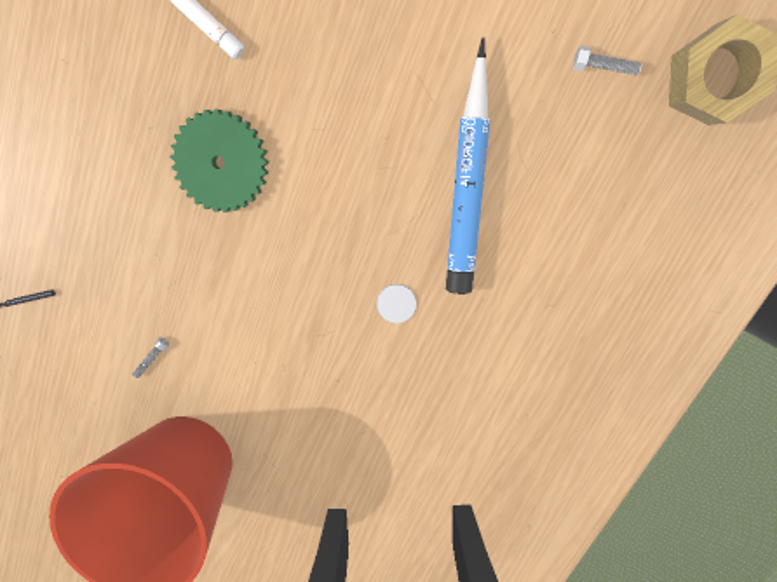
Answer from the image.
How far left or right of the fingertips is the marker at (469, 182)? 3.8 centimetres right
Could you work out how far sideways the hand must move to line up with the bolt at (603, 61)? 10.0 centimetres right
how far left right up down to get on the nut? 16.5 centimetres right and 12.4 centimetres up
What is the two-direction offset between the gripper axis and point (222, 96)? 9.0 centimetres left and 12.0 centimetres up
